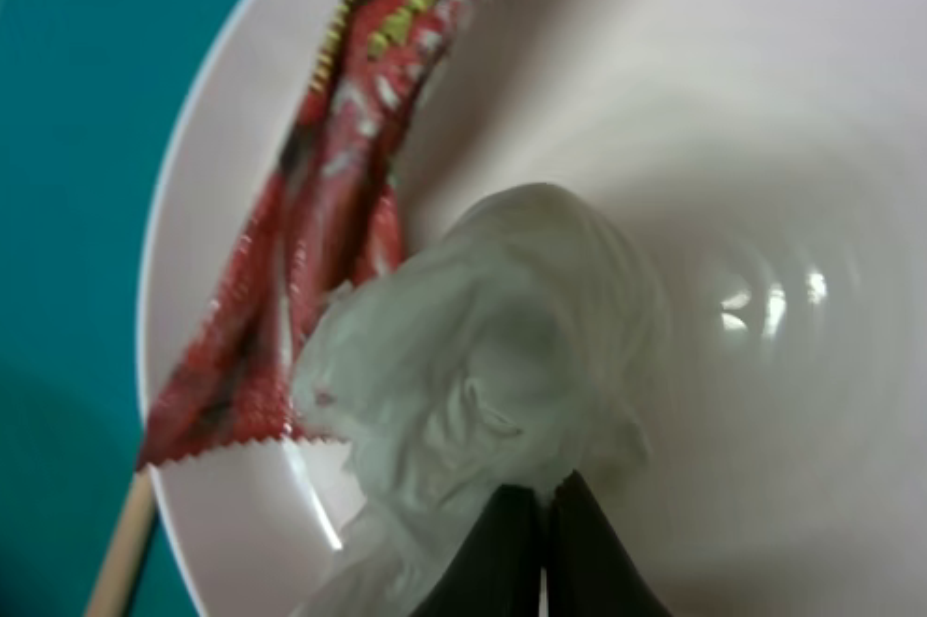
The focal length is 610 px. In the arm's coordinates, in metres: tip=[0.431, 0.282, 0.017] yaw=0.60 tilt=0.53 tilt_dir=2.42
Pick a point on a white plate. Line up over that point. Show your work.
White plate: pixel (847, 120)
Where the gripper would land: (553, 477)
Offset right in the picture ≈ 0.053 m
Offset up in the picture ≈ 0.063 m
Picture right, in the arm's axes = (cos(yaw), sin(yaw)) = (cos(0.60), sin(0.60)) = (0.825, 0.565)
Picture up, in the arm's axes = (-sin(yaw), cos(yaw)) = (-0.565, 0.825)
Move = offset right × picture right + offset up × picture up = 0.053 × (0.825, 0.565) + 0.063 × (-0.565, 0.825) = (0.008, 0.082) m
Target = tip + move = (0.431, 0.282) + (0.008, 0.082) = (0.439, 0.364) m
Length of the move = √(0.008² + 0.082²) = 0.082 m
Lined up to begin with (within 0.02 m)? 0.082 ≥ 0.02, so no
